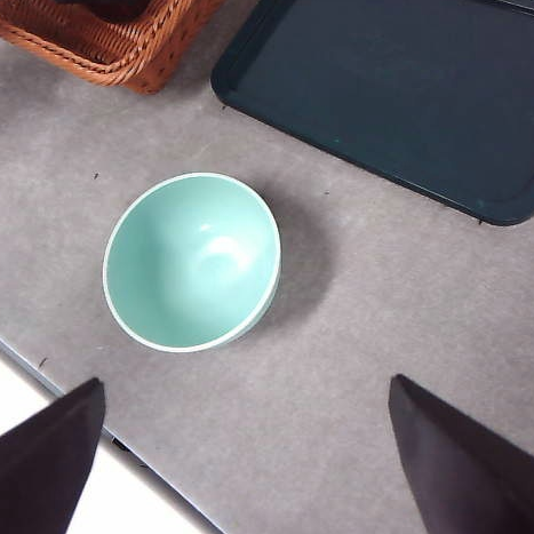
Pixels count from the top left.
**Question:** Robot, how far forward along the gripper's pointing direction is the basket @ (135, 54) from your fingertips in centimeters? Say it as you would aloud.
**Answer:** Thirty-one centimetres.

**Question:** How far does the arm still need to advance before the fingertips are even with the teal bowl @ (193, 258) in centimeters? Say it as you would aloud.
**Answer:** Twenty-five centimetres.

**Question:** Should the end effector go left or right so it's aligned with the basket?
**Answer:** Left.

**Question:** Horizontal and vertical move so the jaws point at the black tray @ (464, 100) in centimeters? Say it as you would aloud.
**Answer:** Right: fifteen centimetres, then up: five centimetres.

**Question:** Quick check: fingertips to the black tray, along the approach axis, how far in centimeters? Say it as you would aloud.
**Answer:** Twenty-seven centimetres.

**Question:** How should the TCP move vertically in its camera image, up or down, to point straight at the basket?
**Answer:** Up.

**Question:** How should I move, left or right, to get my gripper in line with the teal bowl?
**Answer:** Left.

